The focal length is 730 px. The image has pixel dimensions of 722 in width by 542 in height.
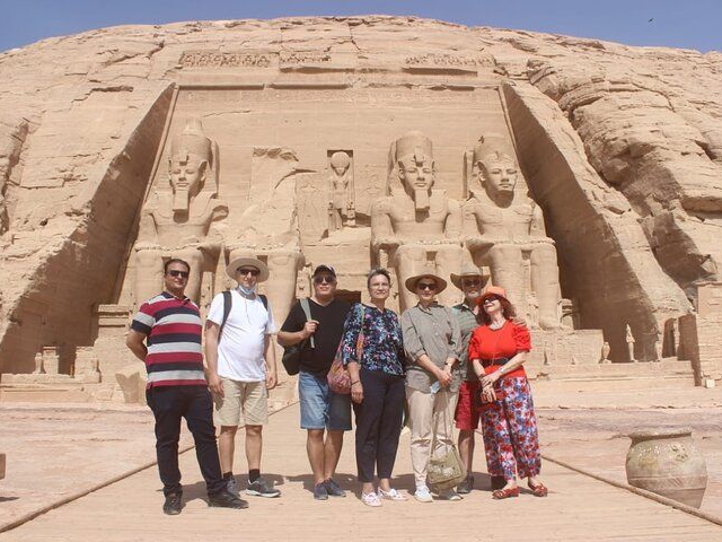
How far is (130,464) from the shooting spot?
4660 mm

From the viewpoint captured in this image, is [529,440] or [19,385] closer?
[529,440]

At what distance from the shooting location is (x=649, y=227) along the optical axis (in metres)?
12.7

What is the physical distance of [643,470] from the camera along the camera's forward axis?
3497 millimetres

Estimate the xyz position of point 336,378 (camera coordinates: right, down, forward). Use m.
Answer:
(-0.12, 0.54, 3.64)

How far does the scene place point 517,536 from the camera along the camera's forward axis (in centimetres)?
278

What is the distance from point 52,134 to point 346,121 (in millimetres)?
5920

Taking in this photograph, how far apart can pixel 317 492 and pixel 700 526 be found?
169cm

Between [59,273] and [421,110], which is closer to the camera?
[59,273]

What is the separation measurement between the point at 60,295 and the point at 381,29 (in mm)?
10673

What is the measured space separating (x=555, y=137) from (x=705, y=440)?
953 cm

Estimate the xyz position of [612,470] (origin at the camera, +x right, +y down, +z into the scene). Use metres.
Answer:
(1.52, 1.21, 4.43)

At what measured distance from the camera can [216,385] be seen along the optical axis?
3619 mm

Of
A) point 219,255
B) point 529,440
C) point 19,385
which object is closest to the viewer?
point 529,440

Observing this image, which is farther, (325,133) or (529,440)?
(325,133)

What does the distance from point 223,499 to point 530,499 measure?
1.45 metres

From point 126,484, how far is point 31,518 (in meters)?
0.87

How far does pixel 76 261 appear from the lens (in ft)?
40.9

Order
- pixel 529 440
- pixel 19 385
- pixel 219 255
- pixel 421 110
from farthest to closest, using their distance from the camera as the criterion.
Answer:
1. pixel 421 110
2. pixel 219 255
3. pixel 19 385
4. pixel 529 440

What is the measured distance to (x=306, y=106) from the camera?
15717mm

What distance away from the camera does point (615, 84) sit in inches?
571

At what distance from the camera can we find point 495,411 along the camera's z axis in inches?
149

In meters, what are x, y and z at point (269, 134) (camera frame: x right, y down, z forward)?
(-1.95, -2.88, 15.38)
